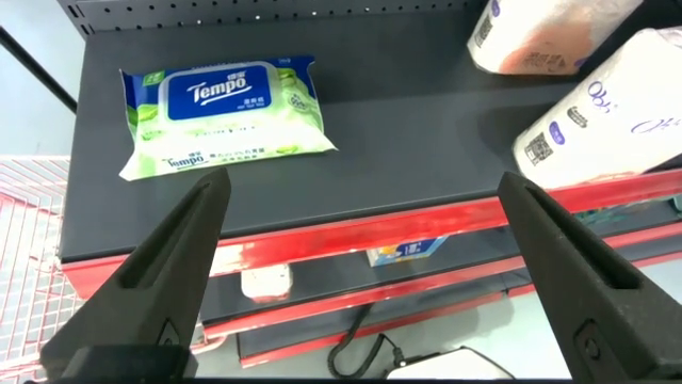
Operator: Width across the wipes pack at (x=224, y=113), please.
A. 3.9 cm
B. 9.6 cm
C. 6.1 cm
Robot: B
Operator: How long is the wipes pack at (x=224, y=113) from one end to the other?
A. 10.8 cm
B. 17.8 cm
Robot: B
